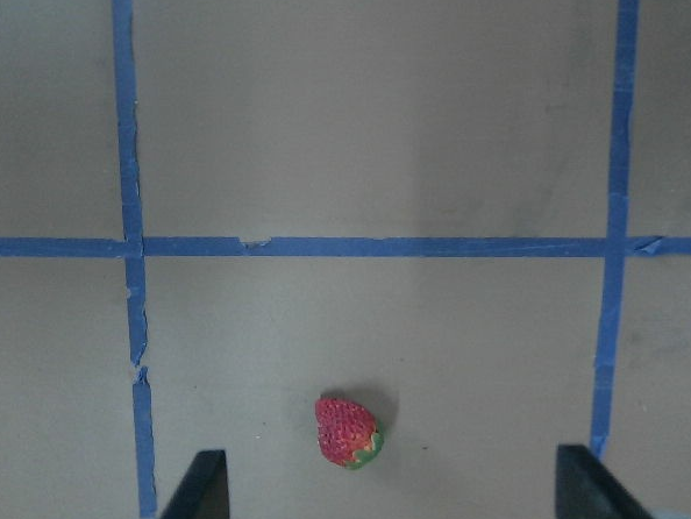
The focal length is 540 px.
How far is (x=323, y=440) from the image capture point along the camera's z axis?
26.5 centimetres

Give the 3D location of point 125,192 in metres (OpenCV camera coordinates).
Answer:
(-0.111, -0.034, 0.272)

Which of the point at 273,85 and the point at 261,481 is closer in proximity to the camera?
the point at 273,85

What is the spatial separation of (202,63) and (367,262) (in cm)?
12.6

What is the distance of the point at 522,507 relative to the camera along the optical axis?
0.292m

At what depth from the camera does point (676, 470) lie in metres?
0.287

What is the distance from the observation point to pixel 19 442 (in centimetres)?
29.1

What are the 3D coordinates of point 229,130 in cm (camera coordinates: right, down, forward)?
(-5.7, -6.4, 26.8)

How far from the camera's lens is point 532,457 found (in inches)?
11.33

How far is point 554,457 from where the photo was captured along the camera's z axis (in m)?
0.288

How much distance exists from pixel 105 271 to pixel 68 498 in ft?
0.427

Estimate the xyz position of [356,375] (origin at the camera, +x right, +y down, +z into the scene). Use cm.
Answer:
(0.6, 6.1, 28.4)

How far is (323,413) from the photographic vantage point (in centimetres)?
27.2

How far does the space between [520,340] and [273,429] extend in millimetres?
139

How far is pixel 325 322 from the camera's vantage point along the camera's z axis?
0.919 ft

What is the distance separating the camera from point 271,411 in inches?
11.31

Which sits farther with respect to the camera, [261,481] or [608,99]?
[261,481]

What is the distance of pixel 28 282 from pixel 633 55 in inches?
12.69

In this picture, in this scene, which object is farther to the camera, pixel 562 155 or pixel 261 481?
pixel 261 481

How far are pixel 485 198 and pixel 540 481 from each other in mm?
156

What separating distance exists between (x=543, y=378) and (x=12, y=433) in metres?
0.286
